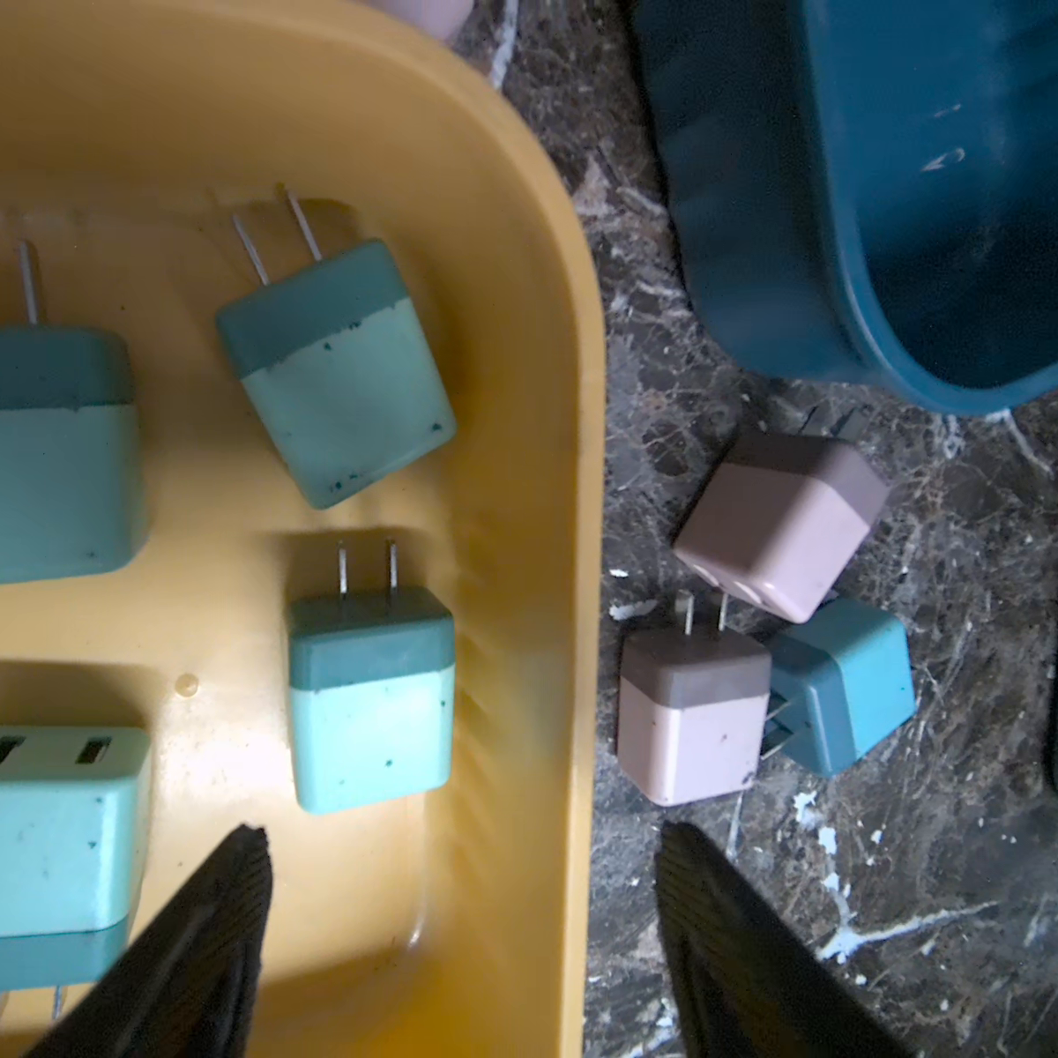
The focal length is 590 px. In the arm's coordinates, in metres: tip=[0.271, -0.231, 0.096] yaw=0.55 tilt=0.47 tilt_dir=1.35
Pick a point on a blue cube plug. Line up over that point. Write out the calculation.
Blue cube plug: at (842, 699)
Going straight down, the gripper lands at: (387, 707)
Gap right in the picture ≈ 0.150 m
Gap up in the picture ≈ -0.019 m
Picture right, in the arm's axes = (cos(yaw), sin(yaw)) = (cos(0.55), sin(0.55)) = (0.853, 0.523)
Picture up, in the arm's axes = (-sin(yaw), cos(yaw)) = (-0.523, 0.853)
Move = gap right × picture right + gap up × picture up = 0.150 × (0.853, 0.523) + (-0.019) × (-0.523, 0.853) = (0.138, 0.062) m
Goal = tip + move = (0.271, -0.231) + (0.138, 0.062) = (0.409, -0.169) m
Distance to move = √(0.138² + 0.062²) = 0.151 m
Already lined up (within 0.02 m)? 0.151 ≥ 0.02, so no
